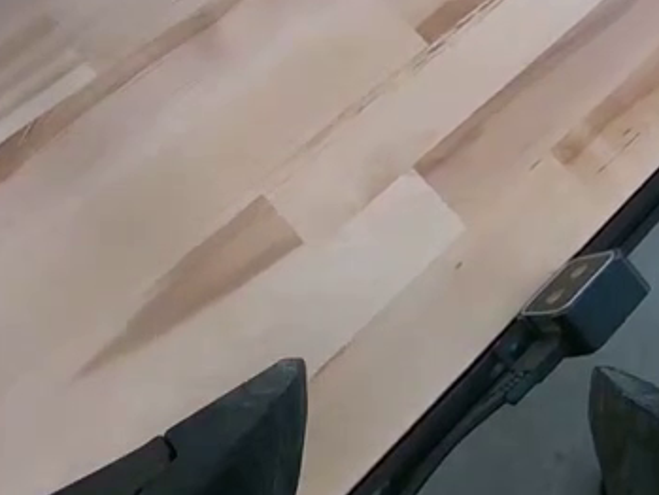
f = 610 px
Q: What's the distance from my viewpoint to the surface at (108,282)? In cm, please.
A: Approximately 29.3 centimeters
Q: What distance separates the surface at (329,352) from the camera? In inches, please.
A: Approximately 11.7 inches
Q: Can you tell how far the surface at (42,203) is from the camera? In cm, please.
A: Approximately 29.8 centimeters
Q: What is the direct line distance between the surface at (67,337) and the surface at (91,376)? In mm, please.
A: Approximately 21 millimeters
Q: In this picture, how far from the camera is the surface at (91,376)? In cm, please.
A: Approximately 28.3 centimeters
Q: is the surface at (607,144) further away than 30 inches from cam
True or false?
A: False
